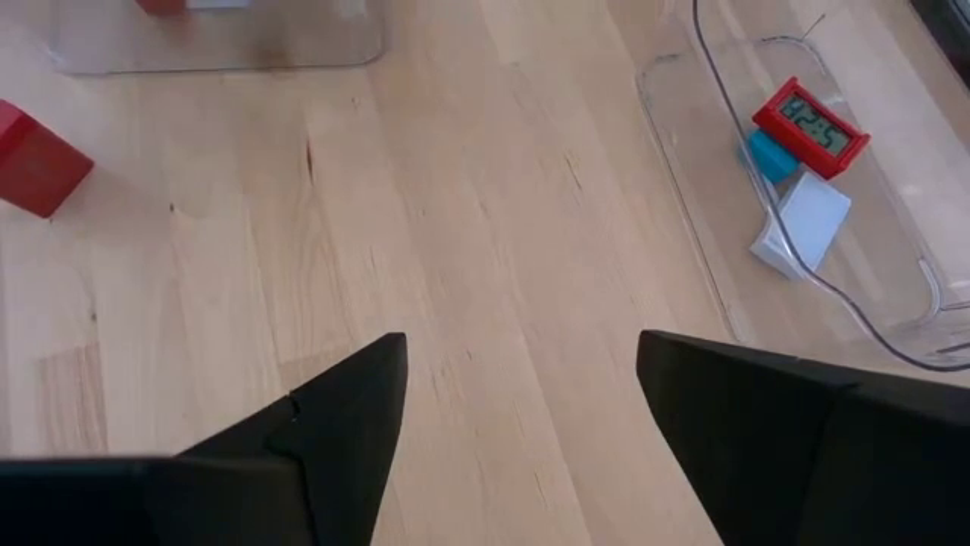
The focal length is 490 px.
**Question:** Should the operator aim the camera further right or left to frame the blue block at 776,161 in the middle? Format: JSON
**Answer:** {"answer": "right"}

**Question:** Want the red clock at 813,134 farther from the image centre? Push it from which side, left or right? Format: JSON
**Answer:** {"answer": "left"}

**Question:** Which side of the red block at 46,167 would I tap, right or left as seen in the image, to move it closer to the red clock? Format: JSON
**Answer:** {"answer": "left"}

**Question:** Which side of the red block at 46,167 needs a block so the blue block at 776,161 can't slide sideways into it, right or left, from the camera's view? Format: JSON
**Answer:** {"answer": "right"}

